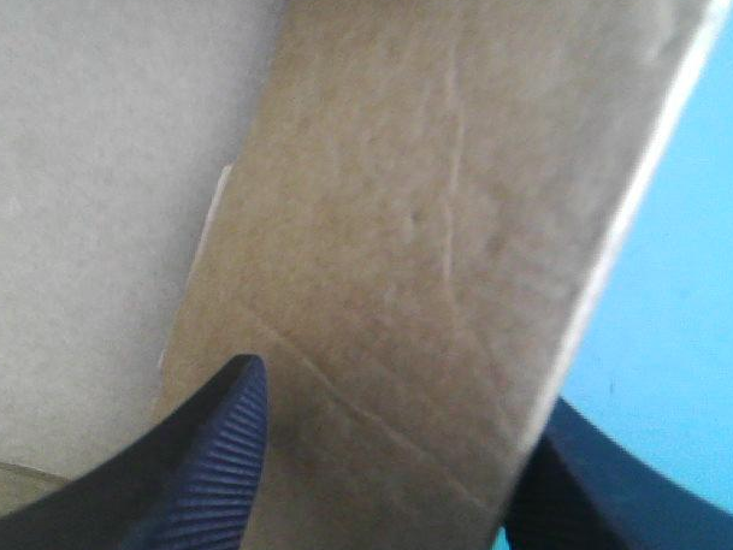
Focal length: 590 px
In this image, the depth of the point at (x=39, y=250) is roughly 19 cm.
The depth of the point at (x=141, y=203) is 19 cm.
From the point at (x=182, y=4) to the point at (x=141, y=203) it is 6 cm.
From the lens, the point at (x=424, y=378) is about 10 cm away.
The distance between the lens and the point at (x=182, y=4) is 17 cm.
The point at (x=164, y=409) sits 19 cm from the camera.
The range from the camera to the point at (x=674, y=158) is 19 cm.
